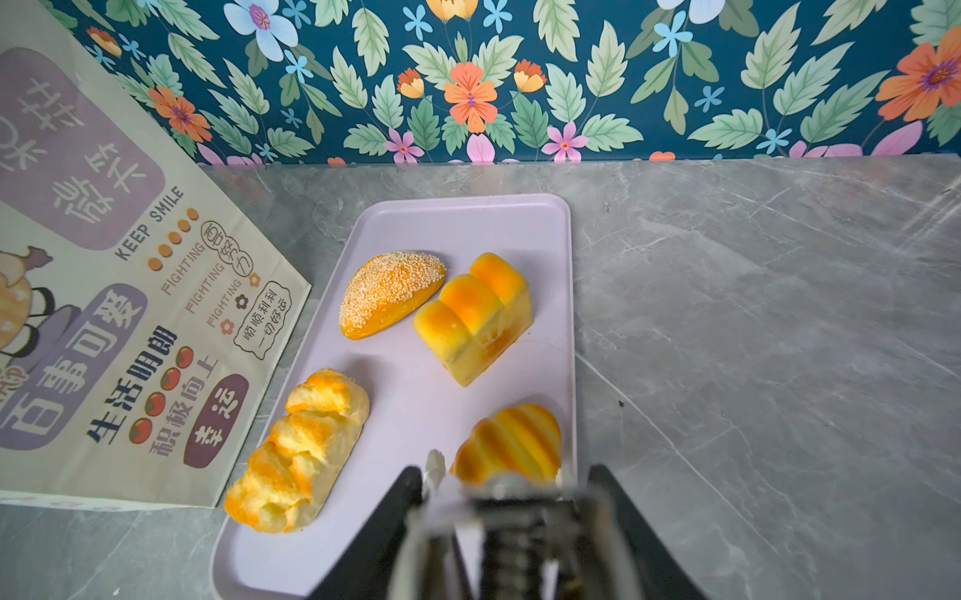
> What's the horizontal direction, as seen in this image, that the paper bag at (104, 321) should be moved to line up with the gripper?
right
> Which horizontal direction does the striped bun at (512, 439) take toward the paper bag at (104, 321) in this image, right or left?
left
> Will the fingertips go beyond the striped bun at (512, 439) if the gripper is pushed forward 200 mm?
yes
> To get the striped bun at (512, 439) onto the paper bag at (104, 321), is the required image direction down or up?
up
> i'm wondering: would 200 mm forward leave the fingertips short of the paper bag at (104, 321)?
no
